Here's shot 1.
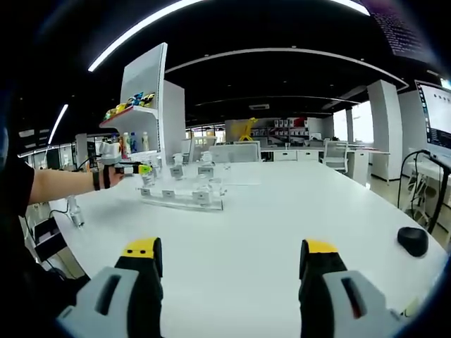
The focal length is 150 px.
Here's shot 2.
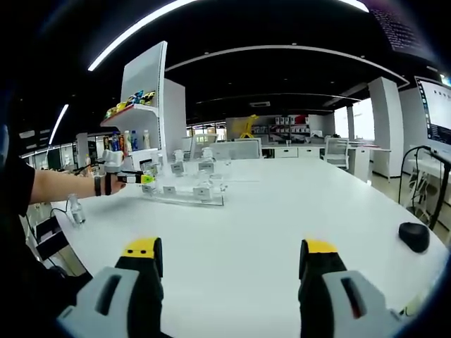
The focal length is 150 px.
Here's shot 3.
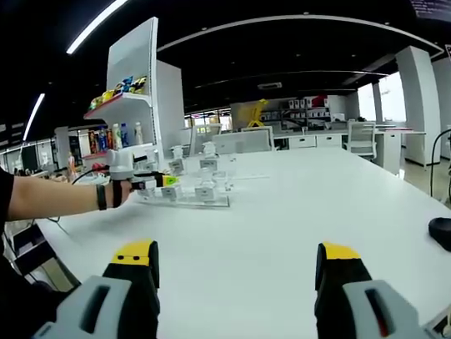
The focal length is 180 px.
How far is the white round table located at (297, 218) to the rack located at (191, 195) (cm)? 27.1 centimeters
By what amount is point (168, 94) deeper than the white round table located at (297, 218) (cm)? 296.6 centimeters
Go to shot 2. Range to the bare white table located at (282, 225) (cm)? 28.3 centimeters
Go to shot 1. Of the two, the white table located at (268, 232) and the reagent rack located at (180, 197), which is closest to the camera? The white table
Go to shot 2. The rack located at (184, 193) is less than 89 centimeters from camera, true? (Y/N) Y
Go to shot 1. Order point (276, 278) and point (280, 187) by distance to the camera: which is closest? Point (276, 278)
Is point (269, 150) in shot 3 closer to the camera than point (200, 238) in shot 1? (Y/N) N
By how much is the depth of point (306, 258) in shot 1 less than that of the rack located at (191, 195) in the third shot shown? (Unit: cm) 38.2 centimeters
